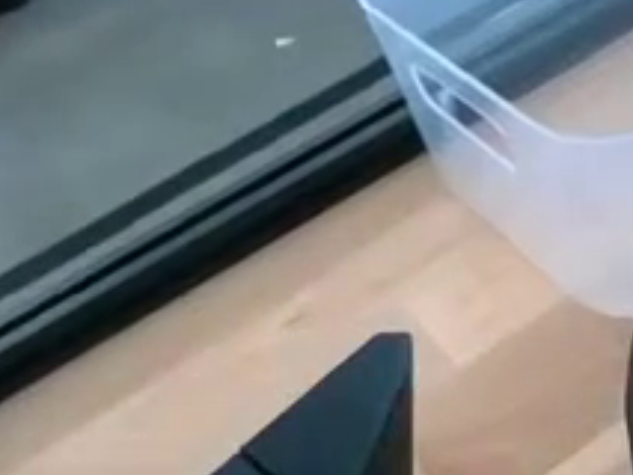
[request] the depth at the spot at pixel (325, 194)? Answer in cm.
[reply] approx. 37.8 cm
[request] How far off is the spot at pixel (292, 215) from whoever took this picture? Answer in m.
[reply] approx. 0.376 m
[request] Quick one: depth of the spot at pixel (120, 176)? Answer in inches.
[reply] approx. 80.2 in
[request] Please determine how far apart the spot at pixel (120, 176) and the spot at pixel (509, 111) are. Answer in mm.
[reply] approx. 1835 mm
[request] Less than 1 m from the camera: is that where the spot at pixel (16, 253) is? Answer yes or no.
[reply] no
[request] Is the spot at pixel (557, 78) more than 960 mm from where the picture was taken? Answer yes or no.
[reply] no
